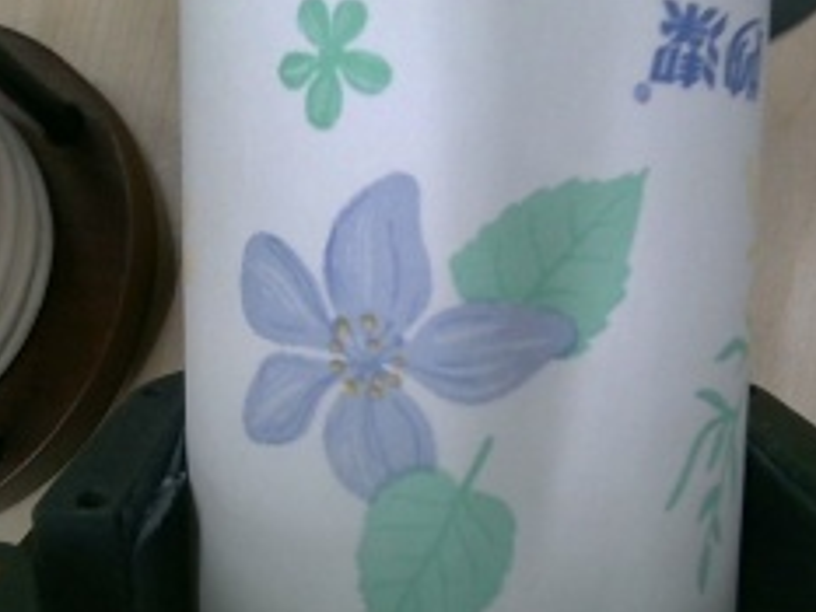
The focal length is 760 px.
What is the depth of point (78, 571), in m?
0.063
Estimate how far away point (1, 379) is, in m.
0.140
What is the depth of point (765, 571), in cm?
6.8
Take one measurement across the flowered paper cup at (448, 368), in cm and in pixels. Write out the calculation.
Physical size ≈ 4.2 cm
Edges: (190, 368), (744, 368)
Size in pixels = 744 - 190 = 554 px
